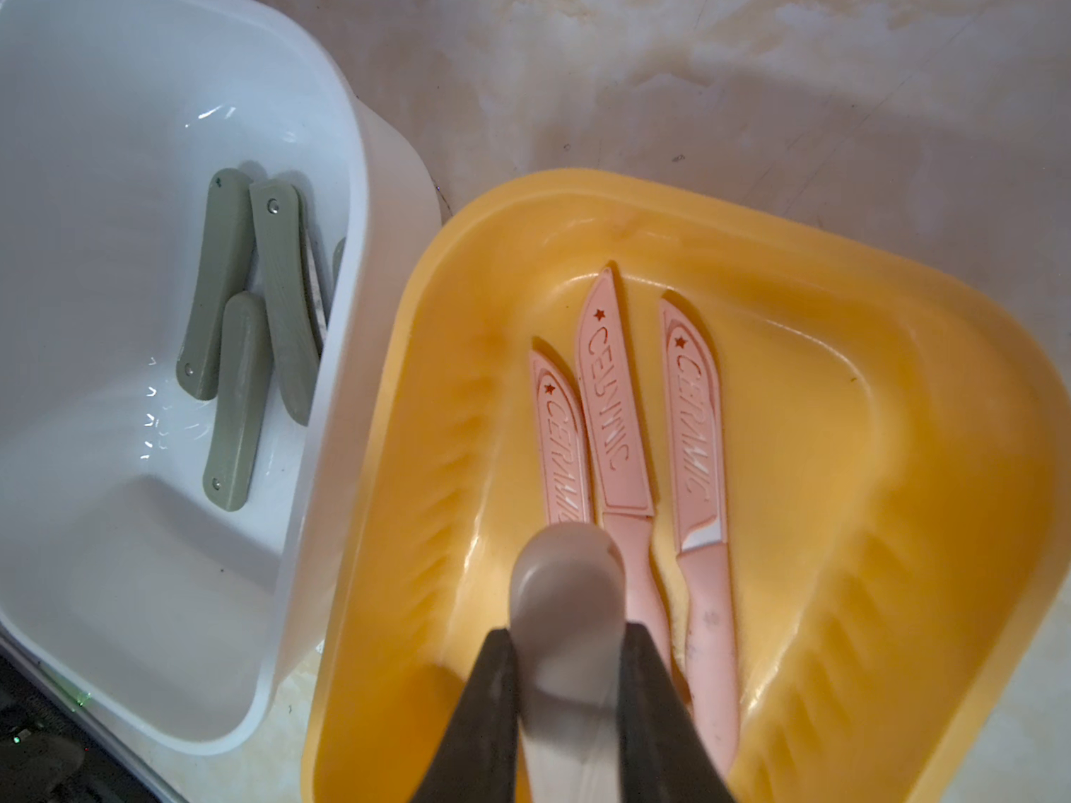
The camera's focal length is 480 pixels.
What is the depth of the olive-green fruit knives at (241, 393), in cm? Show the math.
Physical span ~ 10.2 cm
Edge pixels: (227, 510), (253, 295)
Span in the image = sqrt((253 - 227)**2 + (510 - 295)**2) = 217 px
Depth = focal length * physical span / span in the image = 480 * 10.2 / 217 = 22.6 cm
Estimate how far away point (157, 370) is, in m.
0.245
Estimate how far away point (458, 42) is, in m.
0.185
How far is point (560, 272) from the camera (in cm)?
18.2
